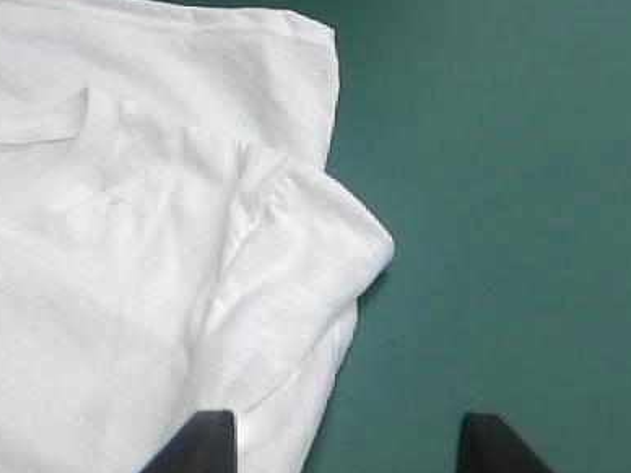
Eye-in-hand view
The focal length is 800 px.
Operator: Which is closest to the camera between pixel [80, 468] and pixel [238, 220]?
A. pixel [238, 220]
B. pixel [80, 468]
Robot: B.
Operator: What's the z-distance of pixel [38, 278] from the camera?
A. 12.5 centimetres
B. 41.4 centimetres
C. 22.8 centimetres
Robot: B.
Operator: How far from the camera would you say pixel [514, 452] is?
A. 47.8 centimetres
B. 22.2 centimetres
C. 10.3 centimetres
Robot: C.
